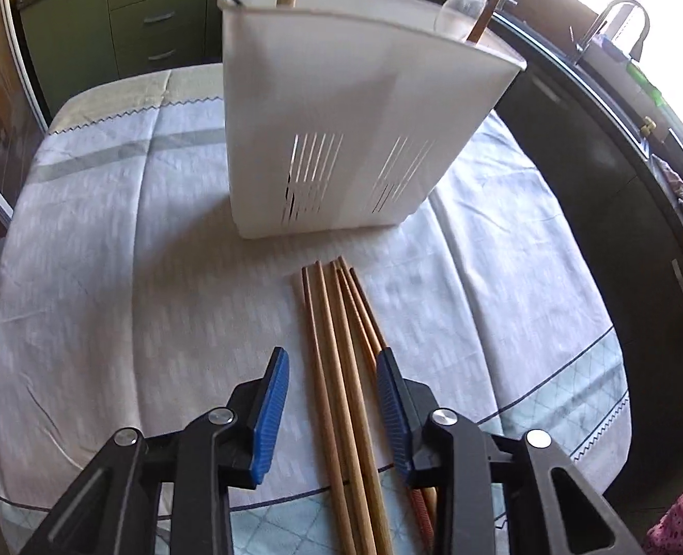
From the camera's viewpoint, the farther of pixel (128, 399) and pixel (155, 326) is pixel (155, 326).
Along the camera's viewing axis, pixel (395, 544) is 14.7 cm out.
The depth at pixel (122, 368) is 15.5 cm.
From where the picture was taken, pixel (296, 393) is about 17.8 cm away.
A straight line from pixel (296, 393) to pixel (166, 283) would be 10.9 cm long.
From the lens, pixel (178, 56) is about 116.0 cm away.
